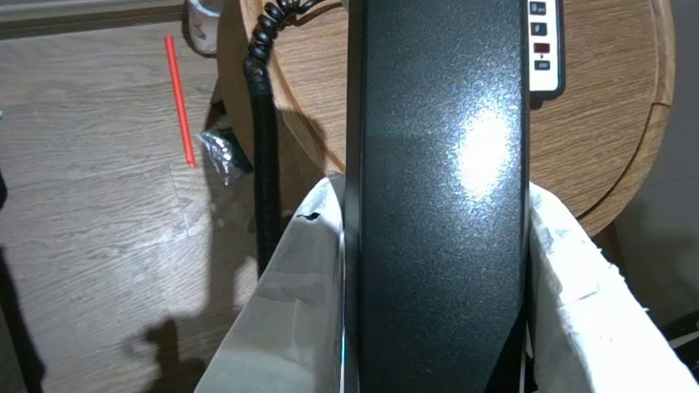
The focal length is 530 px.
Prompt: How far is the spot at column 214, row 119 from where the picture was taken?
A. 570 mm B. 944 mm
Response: B.

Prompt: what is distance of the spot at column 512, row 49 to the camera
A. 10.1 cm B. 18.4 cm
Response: A.

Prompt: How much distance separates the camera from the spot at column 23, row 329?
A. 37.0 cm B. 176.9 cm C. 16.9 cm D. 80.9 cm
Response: D.

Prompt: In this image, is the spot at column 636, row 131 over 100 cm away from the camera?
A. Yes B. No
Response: B.

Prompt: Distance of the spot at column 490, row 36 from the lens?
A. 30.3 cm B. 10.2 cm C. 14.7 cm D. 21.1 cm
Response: B.

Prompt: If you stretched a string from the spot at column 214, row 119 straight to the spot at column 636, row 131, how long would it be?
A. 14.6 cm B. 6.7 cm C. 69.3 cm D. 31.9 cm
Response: C.

